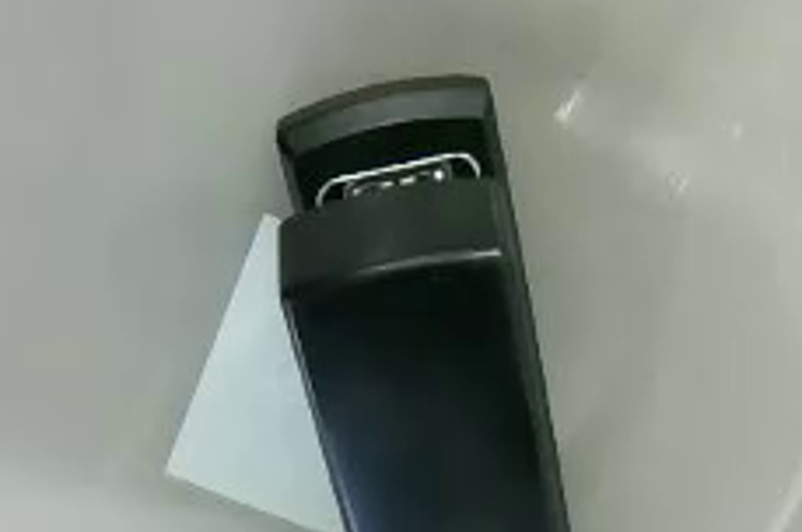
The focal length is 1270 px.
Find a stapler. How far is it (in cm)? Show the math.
Pixel: (436, 495)
Edge pixels: (328, 479), (556, 438)
Span in pixels = sqrt((556 - 328)^2 + (479 - 438)^2) = 232 px
Actual span ≈ 2.9 cm
Depth = focal length * actual span / span in pixels = 1270 * 2.9 / 232 = 15.9 cm
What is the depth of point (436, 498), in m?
0.16
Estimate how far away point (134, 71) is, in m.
0.19
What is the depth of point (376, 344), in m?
0.15
